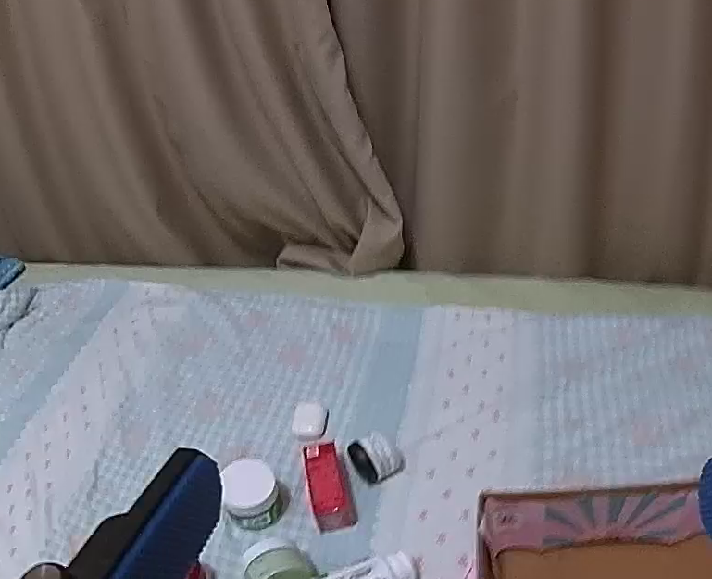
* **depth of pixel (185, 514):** 9.9 centimetres
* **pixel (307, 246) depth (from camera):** 109.6 centimetres
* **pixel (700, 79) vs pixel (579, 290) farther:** pixel (579, 290)
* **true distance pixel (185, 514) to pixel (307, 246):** 100.7 centimetres
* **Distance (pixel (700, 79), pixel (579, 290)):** 41.8 centimetres
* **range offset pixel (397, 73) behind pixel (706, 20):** 22.4 centimetres
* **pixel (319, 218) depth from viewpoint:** 102.3 centimetres
